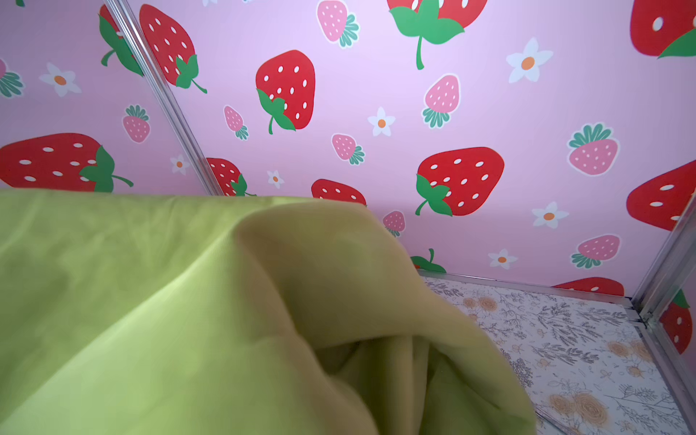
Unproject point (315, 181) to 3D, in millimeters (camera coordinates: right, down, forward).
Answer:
(-86, -87, 733)

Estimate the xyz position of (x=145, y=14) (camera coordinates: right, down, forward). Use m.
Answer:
(-0.523, -0.488, 0.641)

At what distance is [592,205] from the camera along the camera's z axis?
19.28 inches

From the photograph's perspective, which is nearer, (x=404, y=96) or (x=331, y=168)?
(x=404, y=96)

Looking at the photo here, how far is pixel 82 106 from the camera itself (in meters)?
0.59

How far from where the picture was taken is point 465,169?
0.55m

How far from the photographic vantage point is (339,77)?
54.9 centimetres

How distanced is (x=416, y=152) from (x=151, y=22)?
30.12 inches

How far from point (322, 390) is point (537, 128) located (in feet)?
1.89

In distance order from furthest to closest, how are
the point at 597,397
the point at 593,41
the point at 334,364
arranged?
the point at 597,397
the point at 593,41
the point at 334,364

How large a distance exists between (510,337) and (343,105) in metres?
0.61

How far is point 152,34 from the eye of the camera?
66.3 centimetres

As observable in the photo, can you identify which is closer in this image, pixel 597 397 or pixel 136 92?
pixel 597 397

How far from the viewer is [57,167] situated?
0.56 meters

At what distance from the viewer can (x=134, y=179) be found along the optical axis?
691 millimetres

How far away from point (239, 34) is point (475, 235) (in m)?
0.74

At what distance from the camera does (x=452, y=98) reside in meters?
0.49

